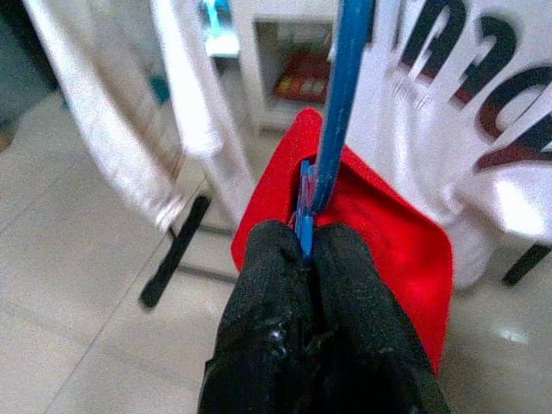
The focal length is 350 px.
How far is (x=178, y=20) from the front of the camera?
1.071 ft

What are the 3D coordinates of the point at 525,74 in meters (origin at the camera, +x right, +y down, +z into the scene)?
(0.244, -0.126, 0.338)

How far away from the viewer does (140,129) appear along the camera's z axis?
1.505 feet

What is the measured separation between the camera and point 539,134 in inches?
13.35

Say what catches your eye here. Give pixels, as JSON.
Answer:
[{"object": "blue hanger", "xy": [340, 104]}]

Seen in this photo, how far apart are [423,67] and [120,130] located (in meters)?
0.38

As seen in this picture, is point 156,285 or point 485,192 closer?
point 485,192

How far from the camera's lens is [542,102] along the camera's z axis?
0.33 meters

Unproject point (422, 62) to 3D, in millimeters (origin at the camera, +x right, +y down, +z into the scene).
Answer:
(183, -176, 432)

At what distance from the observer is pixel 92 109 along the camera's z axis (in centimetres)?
37.8

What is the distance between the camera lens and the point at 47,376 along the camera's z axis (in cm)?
82.4

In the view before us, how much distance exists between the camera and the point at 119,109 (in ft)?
1.40

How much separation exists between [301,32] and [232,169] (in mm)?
696

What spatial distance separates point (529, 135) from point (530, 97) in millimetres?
38

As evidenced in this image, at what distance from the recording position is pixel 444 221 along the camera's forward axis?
48.2cm

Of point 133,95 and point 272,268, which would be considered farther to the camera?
point 133,95

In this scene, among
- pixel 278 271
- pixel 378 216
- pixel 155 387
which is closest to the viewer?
pixel 278 271

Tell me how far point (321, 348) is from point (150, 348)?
87.6cm
